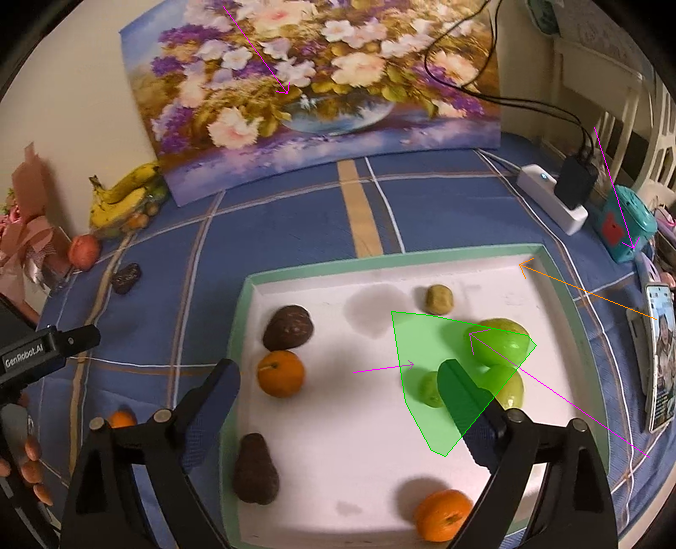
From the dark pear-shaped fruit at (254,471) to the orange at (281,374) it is 2.9in.
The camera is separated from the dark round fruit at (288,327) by 7.5in.
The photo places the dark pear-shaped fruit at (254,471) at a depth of 5.3in.
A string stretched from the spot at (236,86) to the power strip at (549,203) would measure 18.1in.
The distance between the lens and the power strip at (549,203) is 9.5in.
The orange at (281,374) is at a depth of 6.7in.
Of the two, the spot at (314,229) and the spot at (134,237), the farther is the spot at (134,237).
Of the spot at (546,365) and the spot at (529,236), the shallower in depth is the spot at (546,365).
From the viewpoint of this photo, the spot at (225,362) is 3.8in away.
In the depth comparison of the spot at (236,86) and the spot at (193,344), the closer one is the spot at (193,344).
